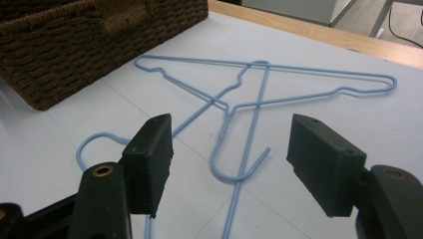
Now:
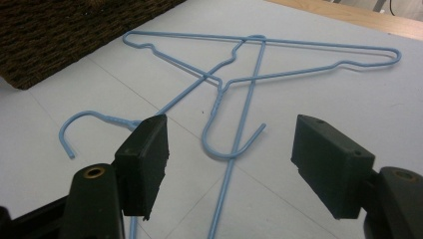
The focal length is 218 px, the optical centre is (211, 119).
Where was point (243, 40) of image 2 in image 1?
[248, 65]
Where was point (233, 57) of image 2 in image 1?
[239, 82]
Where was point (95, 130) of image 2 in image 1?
[109, 152]
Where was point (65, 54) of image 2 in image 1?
[81, 77]
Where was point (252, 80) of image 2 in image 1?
[257, 104]
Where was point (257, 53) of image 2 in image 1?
[262, 78]
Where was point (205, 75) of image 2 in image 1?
[212, 99]
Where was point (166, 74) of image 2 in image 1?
[175, 97]
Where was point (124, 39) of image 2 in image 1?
[135, 62]
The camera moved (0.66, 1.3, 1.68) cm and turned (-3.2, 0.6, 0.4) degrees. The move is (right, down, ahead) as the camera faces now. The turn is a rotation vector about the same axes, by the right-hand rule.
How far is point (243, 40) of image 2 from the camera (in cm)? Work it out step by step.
Same point in image 1: (248, 65)
Lens distortion: small
Corrected for the turn = (248, 65) rotated by (3.2, -0.6, -0.4) degrees = (246, 52)
Disparity in y = 52 - 40 = 12 px
Pixels from centre = 52 - 119 = -67 px
Depth = (focal length * move down - pixels from centre * move ahead) / disparity = (218 * 1.3 - (-67) * 1.68) / 12 = (283.4 - (-112.56)) / 12 = 395.96 / 12 = 33.0 cm
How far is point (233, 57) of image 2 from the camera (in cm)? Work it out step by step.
Same point in image 1: (239, 82)
Lens distortion: small
Corrected for the turn = (239, 82) rotated by (3.2, -0.6, -0.4) degrees = (237, 69)
Disparity in y = 69 - 57 = 12 px
Pixels from centre = 69 - 119 = -50 px
Depth = (focal length * move down - pixels from centre * move ahead) / disparity = (218 * 1.3 - (-50) * 1.68) / 12 = (283.4 - (-84)) / 12 = 367.4 / 12 = 30.6 cm
